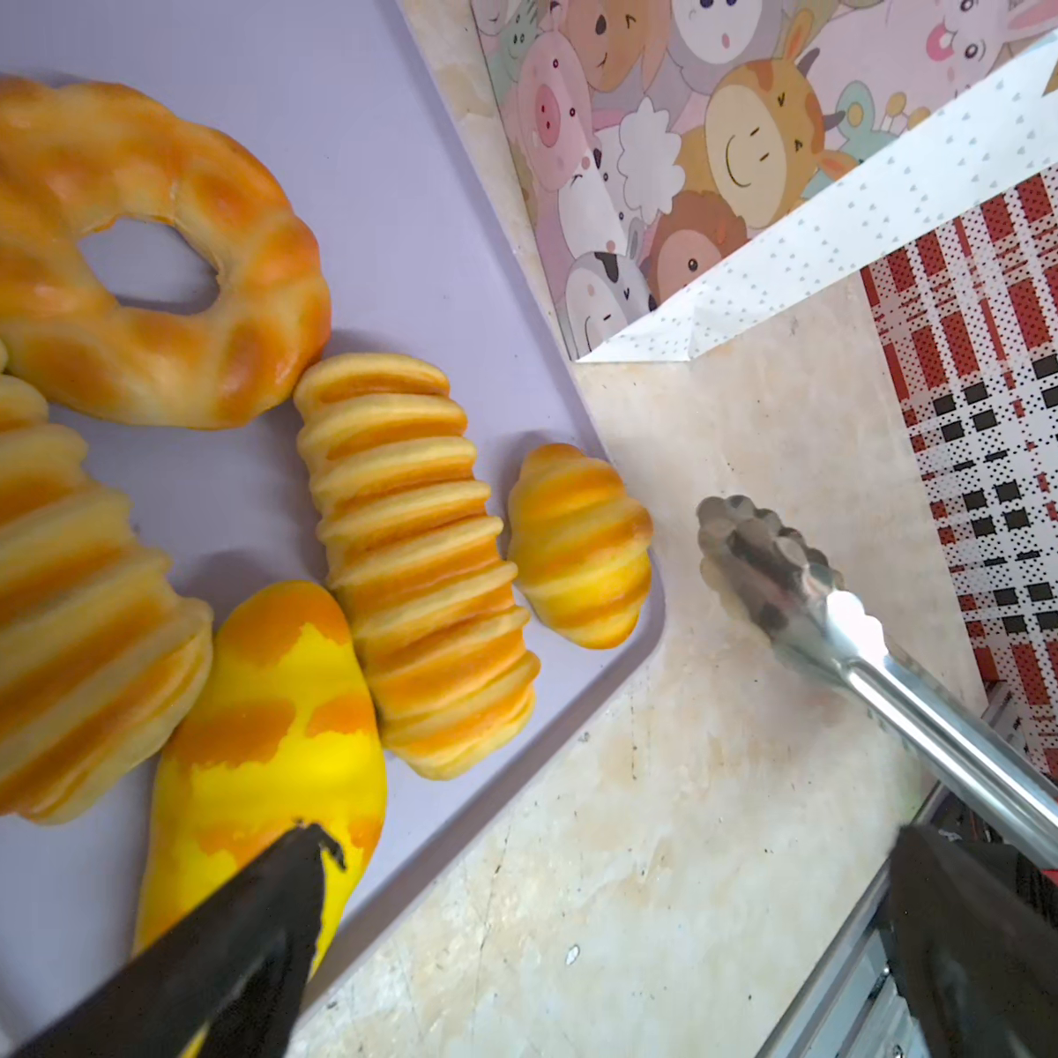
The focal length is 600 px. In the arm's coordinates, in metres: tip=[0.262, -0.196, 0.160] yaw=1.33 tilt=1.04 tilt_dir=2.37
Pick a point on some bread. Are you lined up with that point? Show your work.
Bread: pixel (45, 163)
Going straight down, the gripper lands at: (350, 825)
Gap right in the picture ≈ -0.107 m
Gap up in the picture ≈ 0.164 m
Picture right, in the arm's axes = (cos(yaw), sin(yaw)) = (cos(1.33), sin(1.33)) = (0.238, 0.971)
Picture up, in the arm's axes = (-sin(yaw), cos(yaw)) = (-0.971, 0.238)
Move = gap right × picture right + gap up × picture up = -0.107 × (0.238, 0.971) + 0.164 × (-0.971, 0.238) = (-0.185, -0.065) m
Goal = tip + move = (0.262, -0.196) + (-0.185, -0.065) = (0.077, -0.261) m
Length of the move = √((-0.185)² + (-0.065)²) = 0.196 m
Lined up (within 0.02 m)? 0.196 ≥ 0.02, so no
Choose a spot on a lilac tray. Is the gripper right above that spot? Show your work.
Lilac tray: pixel (304, 75)
Going straight down, the gripper lands at: (350, 825)
Gap right in the picture ≈ -0.052 m
Gap up in the picture ≈ 0.279 m
Picture right, in the arm's axes = (cos(yaw), sin(yaw)) = (cos(1.33), sin(1.33)) = (0.238, 0.971)
Picture up, in the arm's axes = (-sin(yaw), cos(yaw)) = (-0.971, 0.238)
Move = gap right × picture right + gap up × picture up = -0.052 × (0.238, 0.971) + 0.279 × (-0.971, 0.238) = (-0.283, 0.016) m
Goal = tip + move = (0.262, -0.196) + (-0.283, 0.016) = (-0.021, -0.180) m
Length of the move = √((-0.283)² + 0.016²) = 0.283 m
Lined up (within 0.02 m)? 0.283 ≥ 0.02, so no
